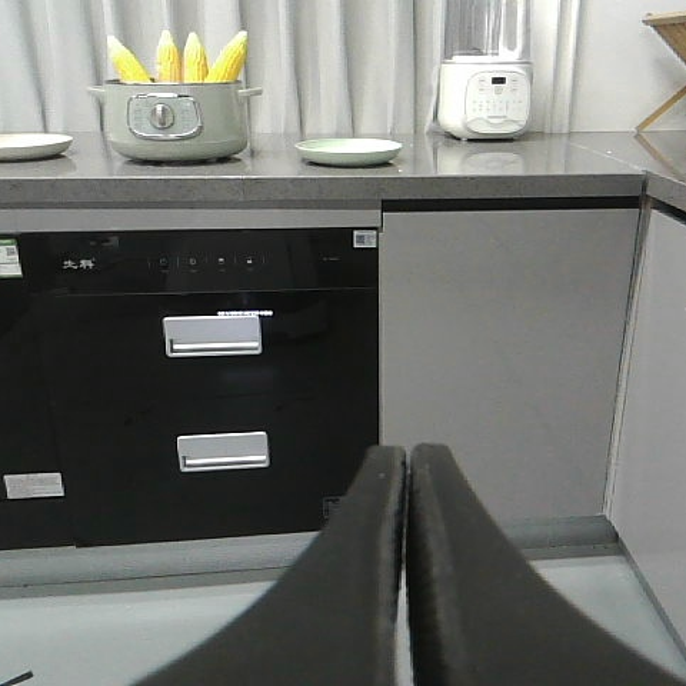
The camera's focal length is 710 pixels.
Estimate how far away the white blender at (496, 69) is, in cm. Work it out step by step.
Actual size ≈ 20.1 cm
Opposite edges: (440, 69), (530, 69)
Size in the image = 530 - 440 = 90 px
Depth = focal length · actual size / size in the image = 710 · 20.1 / 90 = 158.6 cm
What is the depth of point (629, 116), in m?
1.843
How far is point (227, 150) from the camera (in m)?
1.286
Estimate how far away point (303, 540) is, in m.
1.461
